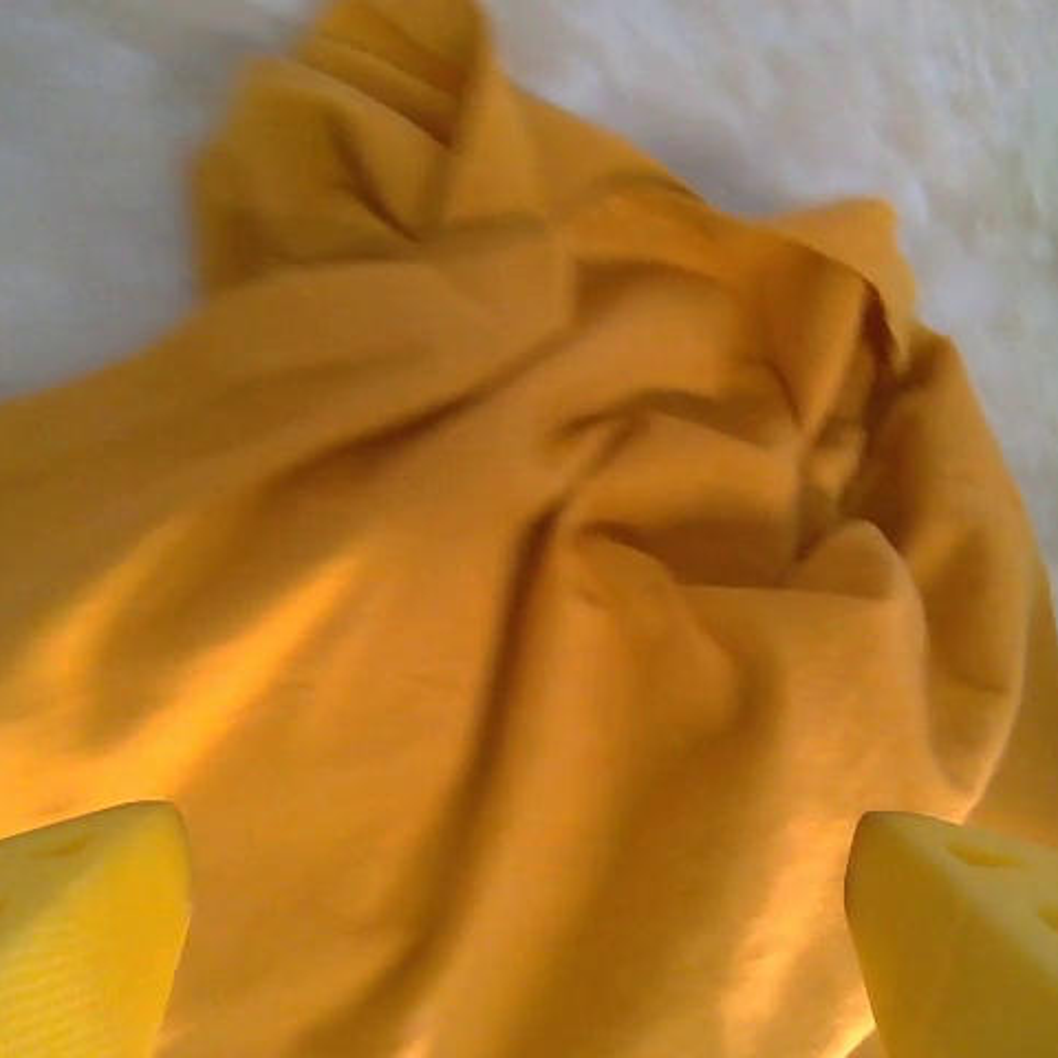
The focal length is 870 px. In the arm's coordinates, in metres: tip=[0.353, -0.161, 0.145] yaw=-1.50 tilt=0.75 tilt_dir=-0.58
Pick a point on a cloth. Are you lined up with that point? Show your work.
Cloth: pixel (549, 549)
Going straight down, the gripper lands at: (291, 750)
Error right in the picture: about 0.056 m
Error up in the picture: about 0.043 m
Picture right, in the arm's axes = (cos(yaw), sin(yaw)) = (cos(-1.50), sin(-1.50)) = (0.071, -0.997)
Picture up, in the arm's axes = (-sin(yaw), cos(yaw)) = (0.997, 0.071)
Move = error right * picture right + error up * picture up = 0.056 * (0.071, -0.997) + 0.043 * (0.997, 0.071) = (0.047, -0.053) m
New position = tip + move = (0.353, -0.161) + (0.047, -0.053) = (0.400, -0.214) m
Length of the move = sqrt(0.047^2 + (-0.053)^2) = 0.071 m
Lined up (within 0.02 m)? 0.071 >= 0.02, so no
